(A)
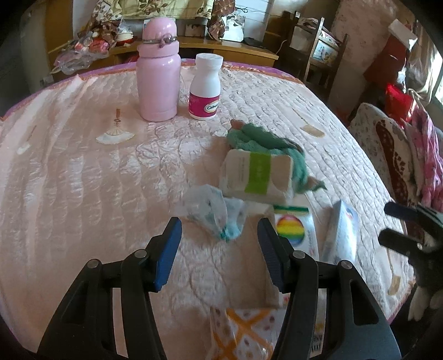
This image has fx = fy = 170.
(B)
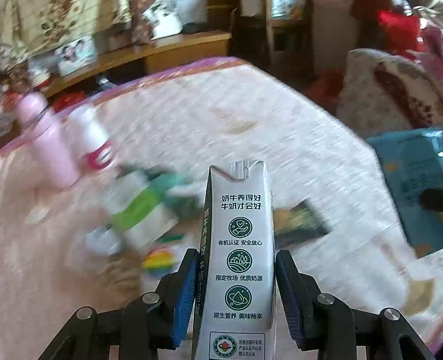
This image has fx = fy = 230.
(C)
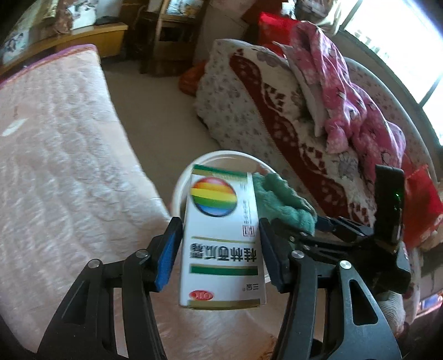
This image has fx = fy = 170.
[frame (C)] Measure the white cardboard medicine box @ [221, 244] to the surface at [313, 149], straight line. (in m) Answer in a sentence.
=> From the white cardboard medicine box @ [221, 244] to the surface at [313, 149] it is 0.507 meters.
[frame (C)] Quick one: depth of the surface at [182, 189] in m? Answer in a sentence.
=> The surface at [182, 189] is at a depth of 0.274 meters.
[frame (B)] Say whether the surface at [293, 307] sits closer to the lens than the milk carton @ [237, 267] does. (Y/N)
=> Y
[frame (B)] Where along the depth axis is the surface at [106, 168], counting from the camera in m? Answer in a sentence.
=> The camera is separated from the surface at [106, 168] by 0.343 meters.
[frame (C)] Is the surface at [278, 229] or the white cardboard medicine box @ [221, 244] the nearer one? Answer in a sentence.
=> Out of the surface at [278, 229] and the white cardboard medicine box @ [221, 244], closest to the camera is the white cardboard medicine box @ [221, 244].
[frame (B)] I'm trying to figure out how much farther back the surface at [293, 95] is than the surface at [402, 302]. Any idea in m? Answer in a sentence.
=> The depth gap between the surface at [402, 302] and the farther surface at [293, 95] is 0.320 meters.
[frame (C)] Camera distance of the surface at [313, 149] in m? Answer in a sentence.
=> The depth of the surface at [313, 149] is 0.482 meters.
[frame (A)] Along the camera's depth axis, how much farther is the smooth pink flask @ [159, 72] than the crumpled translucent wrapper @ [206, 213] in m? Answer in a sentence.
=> The depth of the smooth pink flask @ [159, 72] minus the depth of the crumpled translucent wrapper @ [206, 213] comes out to 0.027 meters.
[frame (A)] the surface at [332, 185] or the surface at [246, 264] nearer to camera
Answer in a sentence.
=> Of the surface at [332, 185] and the surface at [246, 264], the one in front from the camera's view is the surface at [246, 264].
